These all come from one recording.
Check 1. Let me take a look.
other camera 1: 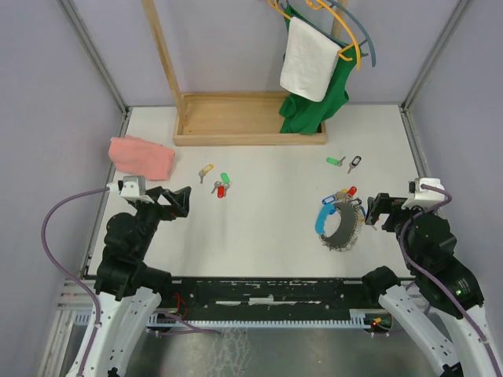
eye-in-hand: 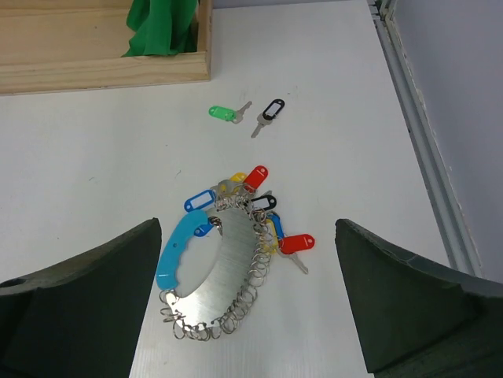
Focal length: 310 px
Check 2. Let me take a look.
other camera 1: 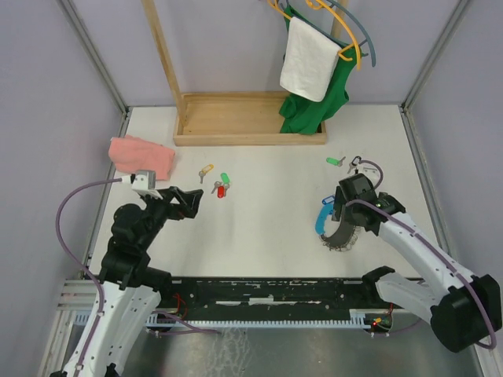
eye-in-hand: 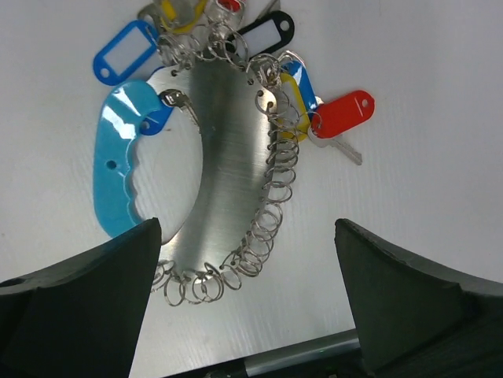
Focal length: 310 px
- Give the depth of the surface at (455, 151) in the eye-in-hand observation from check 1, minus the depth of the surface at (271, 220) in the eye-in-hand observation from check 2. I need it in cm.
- 22.4 centimeters
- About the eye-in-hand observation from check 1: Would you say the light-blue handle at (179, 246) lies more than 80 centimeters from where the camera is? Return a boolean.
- False
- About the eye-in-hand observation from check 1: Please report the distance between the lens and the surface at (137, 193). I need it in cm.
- 46.0 centimeters
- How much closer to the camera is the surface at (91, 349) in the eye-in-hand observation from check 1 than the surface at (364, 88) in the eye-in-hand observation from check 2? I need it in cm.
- 13.2 centimeters
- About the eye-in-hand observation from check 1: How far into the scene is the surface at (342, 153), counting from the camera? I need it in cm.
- 47.3 centimeters
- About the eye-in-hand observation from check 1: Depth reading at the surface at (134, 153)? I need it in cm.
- 49.1 centimeters
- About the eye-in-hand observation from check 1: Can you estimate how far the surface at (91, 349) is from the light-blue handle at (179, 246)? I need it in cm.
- 33.6 centimeters
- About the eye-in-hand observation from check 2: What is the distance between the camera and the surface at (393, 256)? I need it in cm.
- 9.6 centimeters
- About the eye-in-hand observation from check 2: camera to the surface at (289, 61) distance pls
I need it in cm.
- 20.2 centimeters
